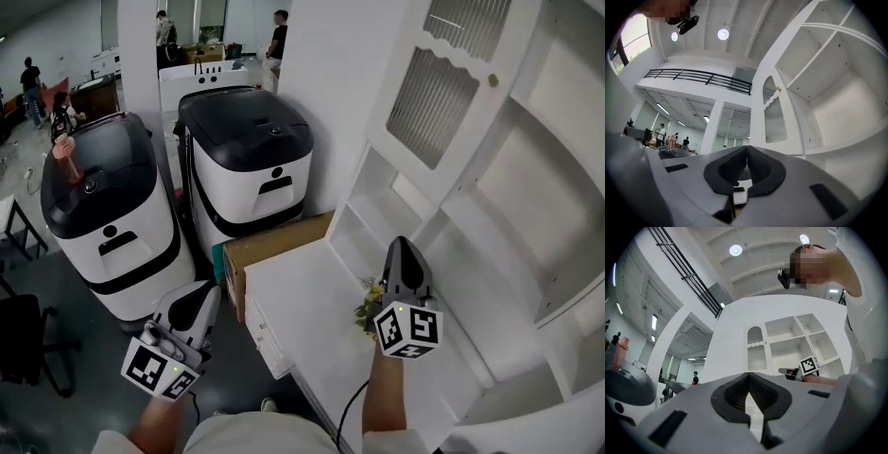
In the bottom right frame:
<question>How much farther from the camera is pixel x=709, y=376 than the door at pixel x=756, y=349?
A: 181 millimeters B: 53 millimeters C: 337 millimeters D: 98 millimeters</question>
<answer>C</answer>
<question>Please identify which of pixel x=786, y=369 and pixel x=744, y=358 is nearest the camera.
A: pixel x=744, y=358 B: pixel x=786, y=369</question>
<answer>B</answer>
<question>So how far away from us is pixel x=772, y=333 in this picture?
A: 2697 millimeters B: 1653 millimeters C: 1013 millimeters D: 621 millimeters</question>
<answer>C</answer>
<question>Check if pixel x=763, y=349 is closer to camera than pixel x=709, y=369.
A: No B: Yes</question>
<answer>B</answer>
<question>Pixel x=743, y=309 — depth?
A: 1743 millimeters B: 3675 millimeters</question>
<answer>A</answer>
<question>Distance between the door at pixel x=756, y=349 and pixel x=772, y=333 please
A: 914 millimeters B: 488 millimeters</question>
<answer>B</answer>
